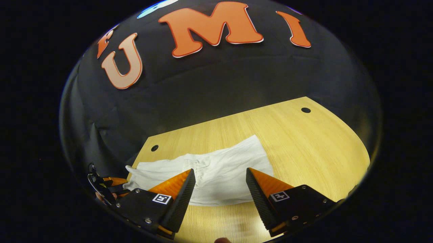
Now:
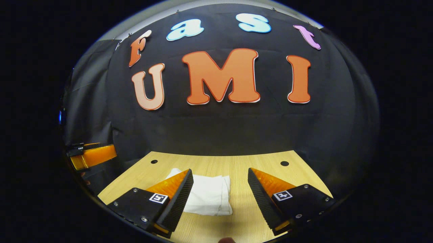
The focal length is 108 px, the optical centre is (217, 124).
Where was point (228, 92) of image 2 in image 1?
[224, 34]
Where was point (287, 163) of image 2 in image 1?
[309, 110]
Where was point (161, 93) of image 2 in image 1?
[138, 61]
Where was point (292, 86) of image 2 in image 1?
[291, 32]
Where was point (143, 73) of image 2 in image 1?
[113, 52]
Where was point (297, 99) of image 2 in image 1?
[299, 42]
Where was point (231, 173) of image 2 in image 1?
[253, 132]
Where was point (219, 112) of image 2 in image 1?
[217, 58]
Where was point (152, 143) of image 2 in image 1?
[145, 127]
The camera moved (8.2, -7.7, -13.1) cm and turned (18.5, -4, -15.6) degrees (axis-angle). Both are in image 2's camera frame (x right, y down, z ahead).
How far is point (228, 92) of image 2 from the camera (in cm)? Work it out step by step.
Same point in image 1: (224, 34)
Lens distortion: too large to triangulate
Depth by eye ≈ 49.3 cm
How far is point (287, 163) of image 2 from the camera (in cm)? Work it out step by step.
Same point in image 1: (309, 110)
Lens distortion: too large to triangulate
Depth by eye ≈ 50.3 cm
